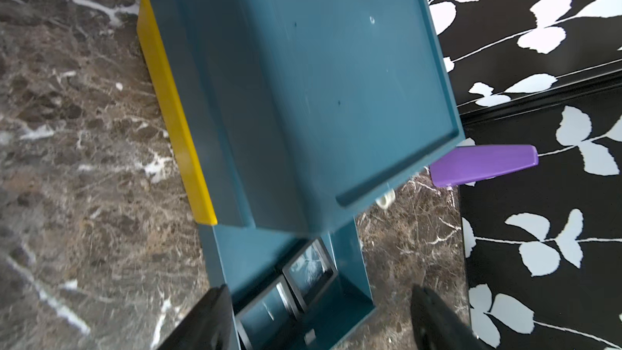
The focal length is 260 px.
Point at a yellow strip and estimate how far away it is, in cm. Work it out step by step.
Pixel: (151, 44)
Edge pixels: (140, 6), (207, 224)
Size in pixels = √((207 − 140)² + (224 − 6)²) = 228 px
Actual size ≈ 19.8 cm
Depth = focal length × actual size ÷ size in pixels = 260 × 19.8 ÷ 228 = 22.6 cm
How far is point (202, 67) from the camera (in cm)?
17.2
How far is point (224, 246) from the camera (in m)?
0.302
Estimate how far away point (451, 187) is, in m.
0.689
